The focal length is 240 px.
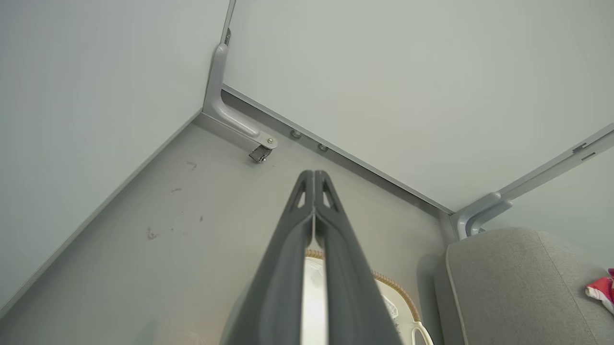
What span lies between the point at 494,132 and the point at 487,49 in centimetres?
23.9

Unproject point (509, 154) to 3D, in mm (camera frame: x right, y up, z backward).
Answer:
(580, 26, -658)

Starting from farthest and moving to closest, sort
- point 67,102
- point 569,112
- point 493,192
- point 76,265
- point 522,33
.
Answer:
1. point 493,192
2. point 569,112
3. point 522,33
4. point 76,265
5. point 67,102

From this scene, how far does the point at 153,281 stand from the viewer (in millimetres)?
395

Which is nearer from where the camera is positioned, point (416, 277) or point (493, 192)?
point (416, 277)

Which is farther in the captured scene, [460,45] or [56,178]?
[460,45]

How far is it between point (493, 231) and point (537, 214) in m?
0.42

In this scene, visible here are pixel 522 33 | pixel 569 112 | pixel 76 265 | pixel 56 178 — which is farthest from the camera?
pixel 569 112

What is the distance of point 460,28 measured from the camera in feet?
1.58

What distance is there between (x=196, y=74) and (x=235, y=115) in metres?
0.16

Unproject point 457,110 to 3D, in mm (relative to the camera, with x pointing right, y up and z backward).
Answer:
(388, 137, -602)

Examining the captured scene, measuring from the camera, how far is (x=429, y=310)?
0.63 metres

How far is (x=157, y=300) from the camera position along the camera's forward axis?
0.38m

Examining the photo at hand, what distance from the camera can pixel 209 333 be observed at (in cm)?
38.6

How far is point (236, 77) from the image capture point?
0.65 meters

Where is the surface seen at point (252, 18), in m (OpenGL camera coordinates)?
(-0.130, 0.338, -0.540)

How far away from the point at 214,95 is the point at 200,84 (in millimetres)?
57

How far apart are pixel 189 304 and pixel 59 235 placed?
0.22 m

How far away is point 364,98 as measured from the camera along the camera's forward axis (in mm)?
627

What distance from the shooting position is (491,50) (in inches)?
19.54

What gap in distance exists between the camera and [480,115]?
1.966 ft

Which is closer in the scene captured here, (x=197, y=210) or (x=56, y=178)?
(x=56, y=178)

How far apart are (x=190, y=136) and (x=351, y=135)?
1.486 feet
